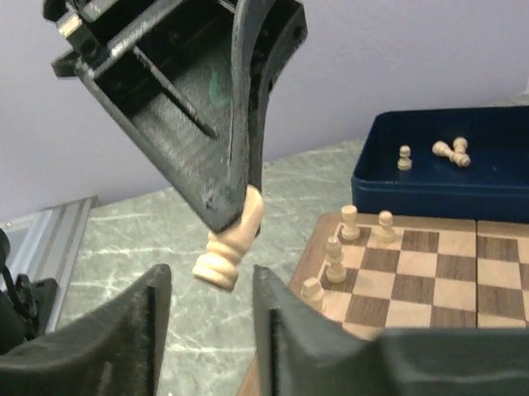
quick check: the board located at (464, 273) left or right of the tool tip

Right.

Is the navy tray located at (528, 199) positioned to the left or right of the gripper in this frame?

Right.

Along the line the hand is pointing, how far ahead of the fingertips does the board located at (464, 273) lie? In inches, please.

~3.8 in.

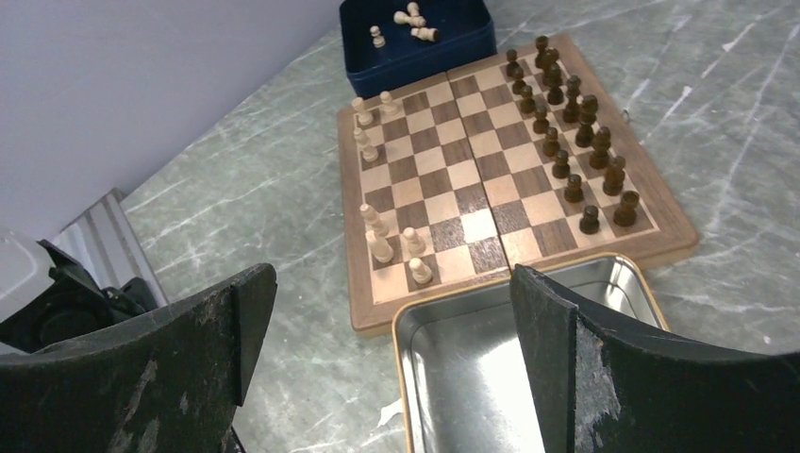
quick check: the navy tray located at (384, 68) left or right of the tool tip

Left.

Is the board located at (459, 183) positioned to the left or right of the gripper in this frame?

Right.

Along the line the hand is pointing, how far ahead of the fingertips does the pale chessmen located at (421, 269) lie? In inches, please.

~4.4 in.

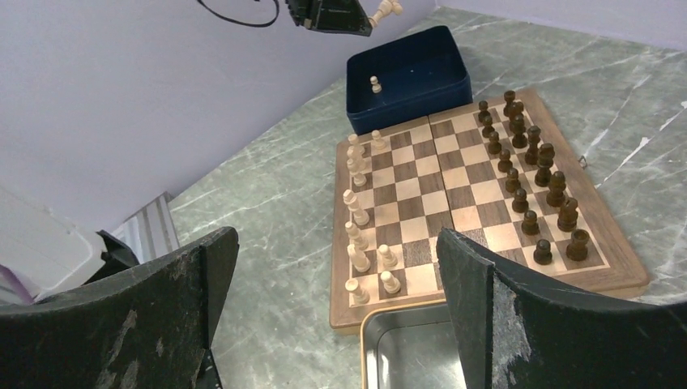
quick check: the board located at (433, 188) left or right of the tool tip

Right.

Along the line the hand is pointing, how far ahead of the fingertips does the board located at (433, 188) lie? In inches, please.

~7.7 in.

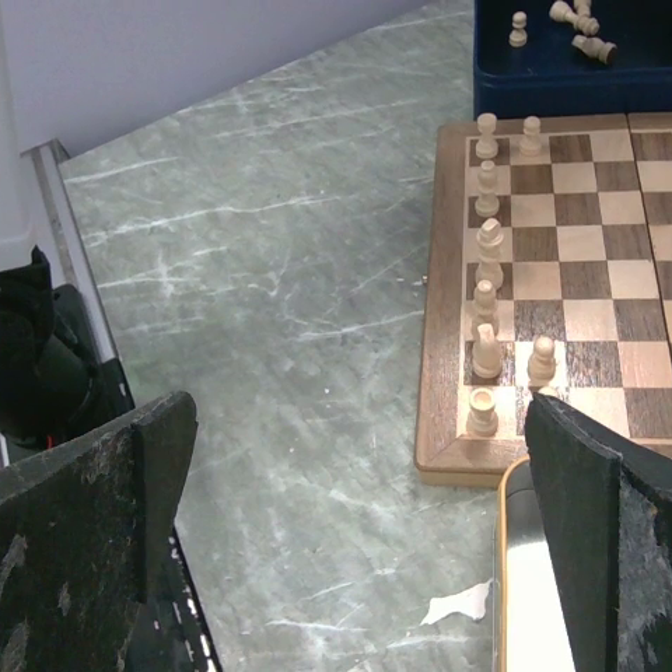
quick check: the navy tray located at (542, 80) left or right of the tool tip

Right.

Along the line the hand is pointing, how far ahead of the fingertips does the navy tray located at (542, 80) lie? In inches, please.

~13.9 in.

